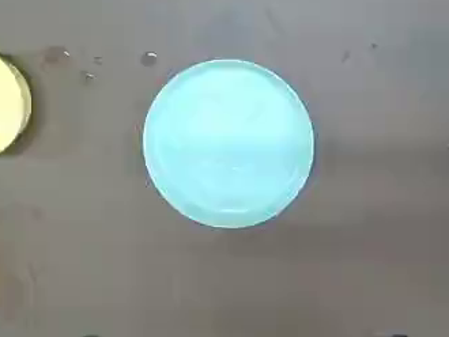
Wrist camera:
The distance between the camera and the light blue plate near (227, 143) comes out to 58.2 centimeters.
